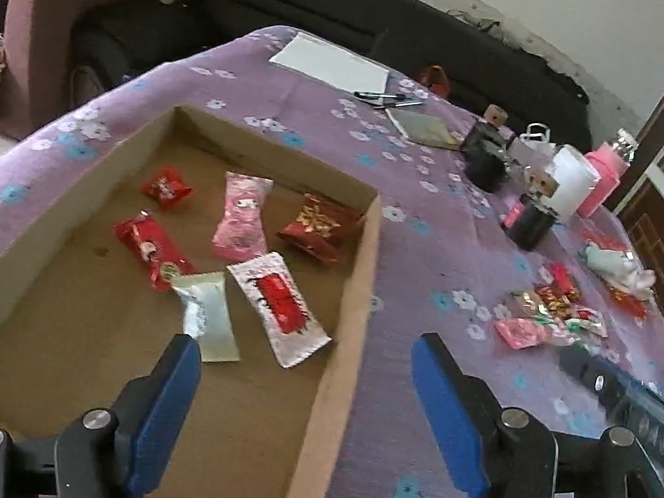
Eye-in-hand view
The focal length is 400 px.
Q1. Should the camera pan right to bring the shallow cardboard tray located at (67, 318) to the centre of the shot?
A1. No

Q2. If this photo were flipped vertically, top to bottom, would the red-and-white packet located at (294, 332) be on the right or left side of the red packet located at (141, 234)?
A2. Right

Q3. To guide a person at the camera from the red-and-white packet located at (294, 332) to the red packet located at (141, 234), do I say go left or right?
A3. Left

